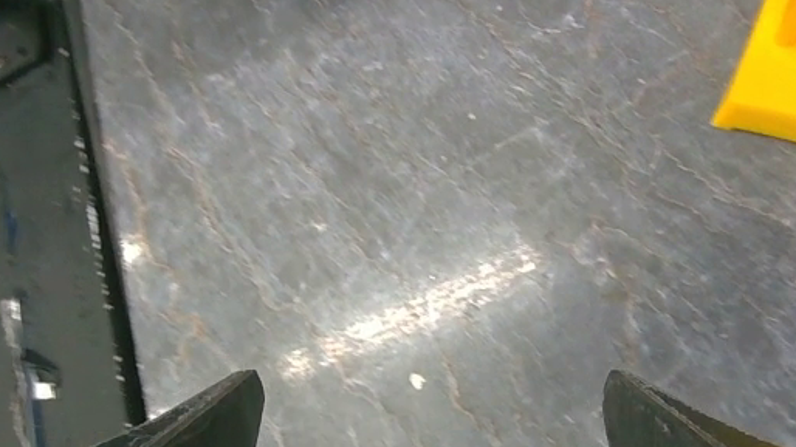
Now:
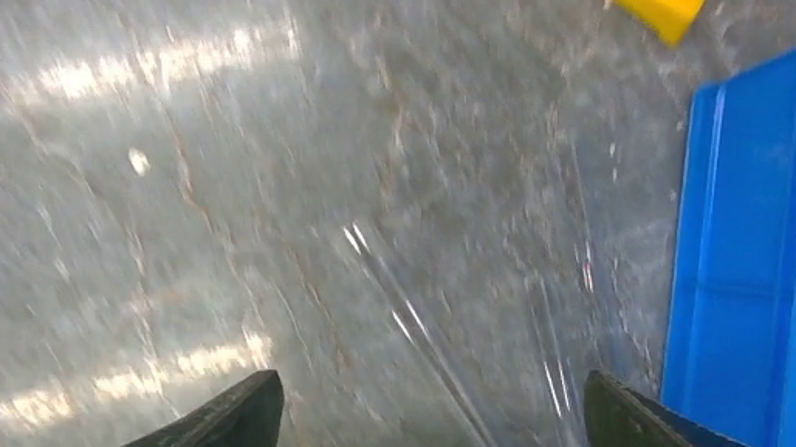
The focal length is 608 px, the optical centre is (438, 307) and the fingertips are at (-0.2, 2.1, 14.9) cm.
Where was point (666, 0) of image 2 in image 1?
out of view
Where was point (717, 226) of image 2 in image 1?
out of view
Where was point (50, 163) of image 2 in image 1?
[355, 393]
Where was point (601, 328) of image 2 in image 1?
out of view
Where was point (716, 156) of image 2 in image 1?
out of view
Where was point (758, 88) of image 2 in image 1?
out of view
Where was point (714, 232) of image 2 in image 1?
out of view
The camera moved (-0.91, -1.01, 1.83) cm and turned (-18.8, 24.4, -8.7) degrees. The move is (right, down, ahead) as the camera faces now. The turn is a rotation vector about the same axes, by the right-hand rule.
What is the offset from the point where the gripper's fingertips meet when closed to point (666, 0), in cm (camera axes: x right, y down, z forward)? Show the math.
Same point in image 1: out of view, so can't triangulate
Estimated depth ~ 24.3 cm
Right of the camera ~ 9.2 cm
Down from the camera ~ -12.4 cm
From the fingertips = (right, down, depth) - fingertips = (9.2, -12.4, 24.3) - (-0.2, 2.1, 14.9) = (9.4, -14.5, 9.4) cm
Would the fingertips close on that exact spot? no
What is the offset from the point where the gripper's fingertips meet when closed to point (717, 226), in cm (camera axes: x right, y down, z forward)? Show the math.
Same point in image 1: out of view, so can't triangulate
Estimated depth ~ 24.2 cm
Right of the camera = (x - centre x) * depth / focal length = (717 - 438) * 24.2 / 608 = 11.1 cm
Down from the camera = (y - centre y) * depth / focal length = (226 - 307) * 24.2 / 608 = -3.2 cm
From the fingertips = (right, down, depth) - fingertips = (11.1, -3.2, 24.2) - (-0.2, 2.1, 14.9) = (11.3, -5.3, 9.3) cm
Would the fingertips close on that exact spot? no
